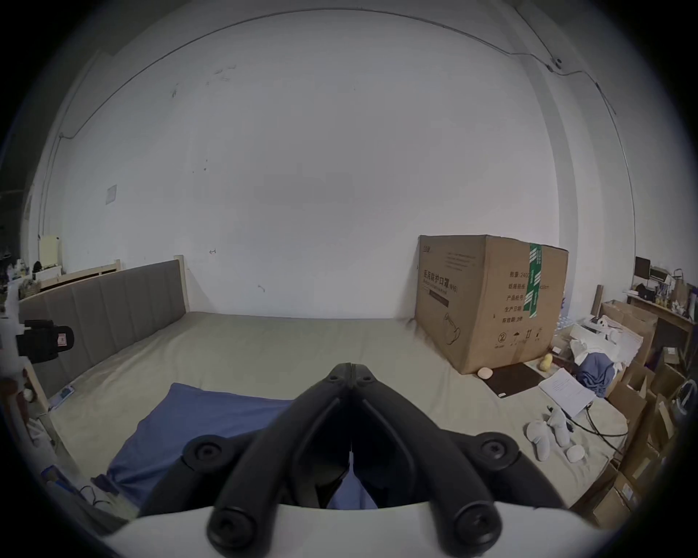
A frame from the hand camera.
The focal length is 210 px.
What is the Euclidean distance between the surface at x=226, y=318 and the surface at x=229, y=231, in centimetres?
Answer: Approximately 52.5 centimetres
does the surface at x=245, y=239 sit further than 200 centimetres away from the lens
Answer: No
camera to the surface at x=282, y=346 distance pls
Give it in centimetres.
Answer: Approximately 83.4 centimetres
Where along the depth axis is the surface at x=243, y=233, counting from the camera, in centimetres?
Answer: Approximately 111.1 centimetres
